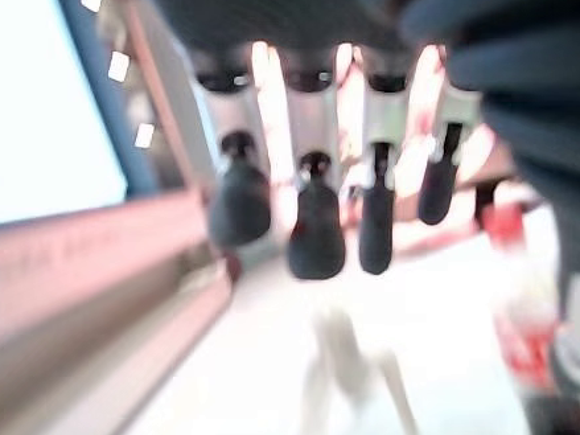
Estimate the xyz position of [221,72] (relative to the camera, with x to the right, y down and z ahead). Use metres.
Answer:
(-0.013, -0.029, 0.088)

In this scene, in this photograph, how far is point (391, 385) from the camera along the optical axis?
0.296m

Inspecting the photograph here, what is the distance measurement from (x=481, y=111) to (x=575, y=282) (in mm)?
57

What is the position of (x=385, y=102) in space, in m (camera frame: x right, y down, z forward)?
(0.028, -0.033, 0.120)

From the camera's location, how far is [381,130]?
0.130 m

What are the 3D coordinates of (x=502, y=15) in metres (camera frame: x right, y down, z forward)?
(0.026, -0.024, 0.049)

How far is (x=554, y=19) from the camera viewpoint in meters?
0.045

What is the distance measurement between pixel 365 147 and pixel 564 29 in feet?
0.304

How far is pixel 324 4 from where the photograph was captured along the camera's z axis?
2.77 inches

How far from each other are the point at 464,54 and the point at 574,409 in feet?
1.013

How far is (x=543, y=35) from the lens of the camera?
0.153 ft

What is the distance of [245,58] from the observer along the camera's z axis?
3.36 inches

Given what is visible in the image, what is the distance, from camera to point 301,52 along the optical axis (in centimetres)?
8.4

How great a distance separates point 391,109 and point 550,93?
7.3cm

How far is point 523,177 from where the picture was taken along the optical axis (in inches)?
2.77

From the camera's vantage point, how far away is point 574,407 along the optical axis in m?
0.256

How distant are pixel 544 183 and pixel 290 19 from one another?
0.052 m
